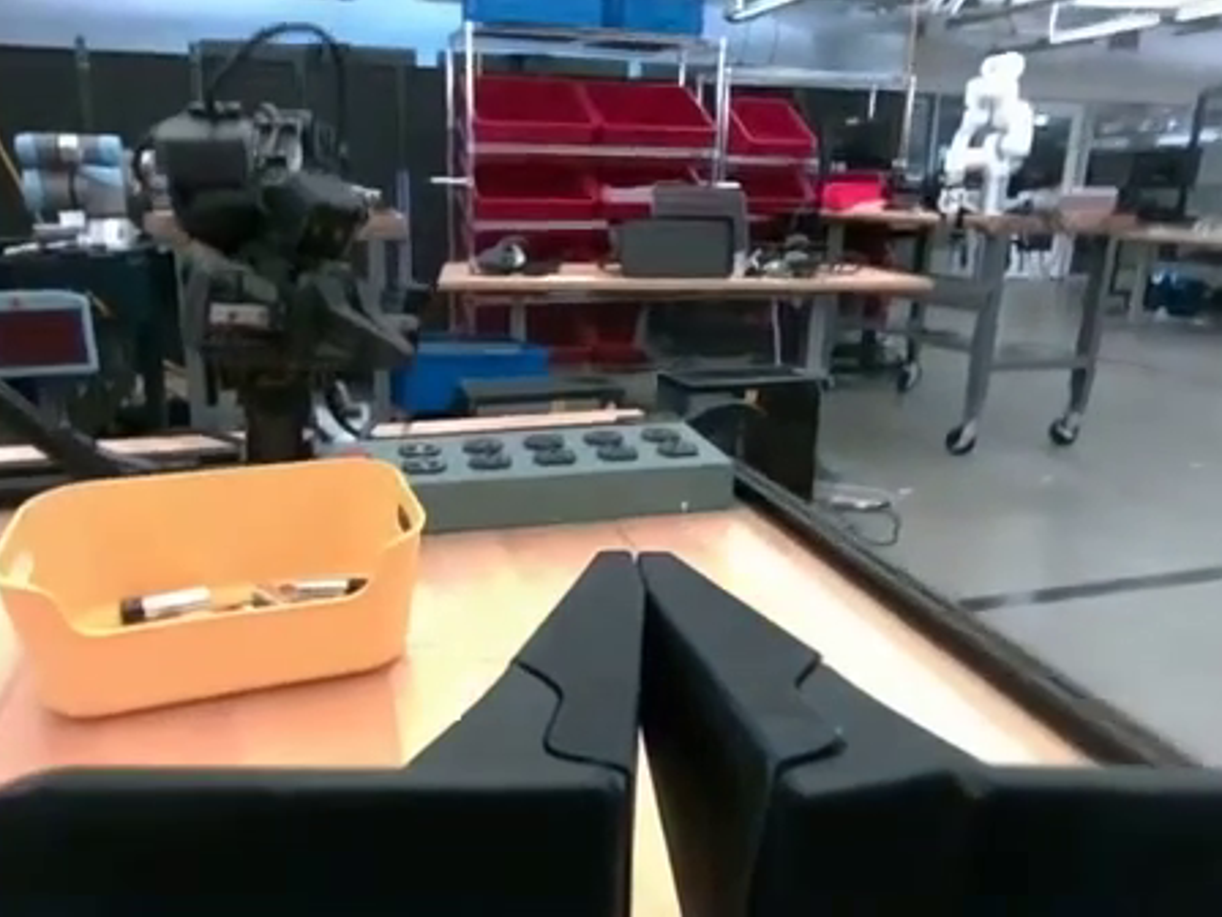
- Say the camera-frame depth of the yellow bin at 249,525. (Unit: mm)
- 532 mm.
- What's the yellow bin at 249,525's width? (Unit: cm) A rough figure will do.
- 19 cm.
